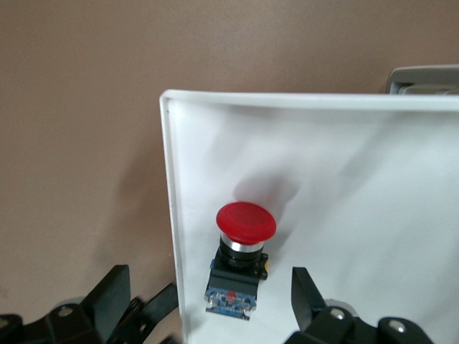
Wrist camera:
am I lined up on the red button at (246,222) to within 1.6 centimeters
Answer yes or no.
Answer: no
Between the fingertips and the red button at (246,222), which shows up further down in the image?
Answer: the fingertips
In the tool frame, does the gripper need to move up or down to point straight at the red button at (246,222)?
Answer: up
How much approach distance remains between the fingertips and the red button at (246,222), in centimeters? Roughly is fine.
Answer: 1 centimeter
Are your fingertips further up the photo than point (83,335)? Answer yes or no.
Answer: yes
